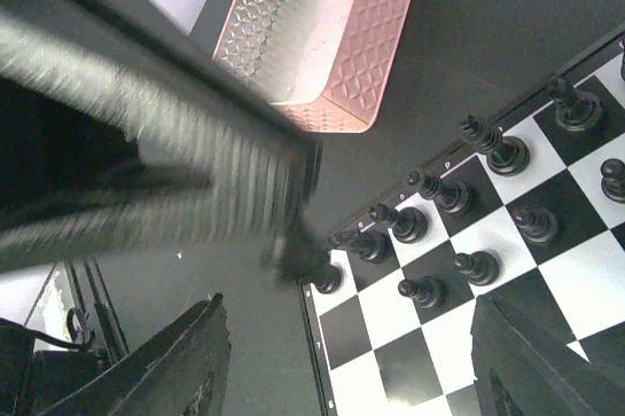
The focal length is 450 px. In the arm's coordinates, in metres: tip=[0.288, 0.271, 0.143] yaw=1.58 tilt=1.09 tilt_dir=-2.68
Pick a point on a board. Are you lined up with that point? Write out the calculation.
Board: pixel (618, 290)
Where the gripper would land if it went straight down: (545, 354)
Offset right in the image ≈ 0.030 m
Offset up in the image ≈ 0.021 m
Image right, in the arm's axes = (cos(yaw), sin(yaw)) = (cos(1.58), sin(1.58)) = (-0.009, 1.000)
Image up, in the arm's axes = (-sin(yaw), cos(yaw)) = (-1.000, -0.009)
Move = offset right × image right + offset up × image up = 0.030 × (-0.009, 1.000) + 0.021 × (-1.000, -0.009) = (-0.021, 0.030) m
Target = tip + move = (0.288, 0.271) + (-0.021, 0.030) = (0.267, 0.301) m
Distance to move = √((-0.021)² + 0.030²) = 0.037 m
Lined up (within 0.02 m)? 0.037 ≥ 0.02, so no
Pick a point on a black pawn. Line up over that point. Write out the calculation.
Black pawn: pixel (508, 154)
Where the gripper would land if it went straight down: (545, 354)
Offset right in the image ≈ 0.004 m
Offset up in the image ≈ 0.084 m
Image right, in the arm's axes = (cos(yaw), sin(yaw)) = (cos(1.58), sin(1.58)) = (-0.009, 1.000)
Image up, in the arm's axes = (-sin(yaw), cos(yaw)) = (-1.000, -0.009)
Move = offset right × image right + offset up × image up = 0.004 × (-0.009, 1.000) + 0.084 × (-1.000, -0.009) = (-0.084, 0.003) m
Target = tip + move = (0.288, 0.271) + (-0.084, 0.003) = (0.204, 0.274) m
Distance to move = √((-0.084)² + 0.003²) = 0.084 m
Lined up before the move (within 0.02 m)? 0.084 ≥ 0.02, so no
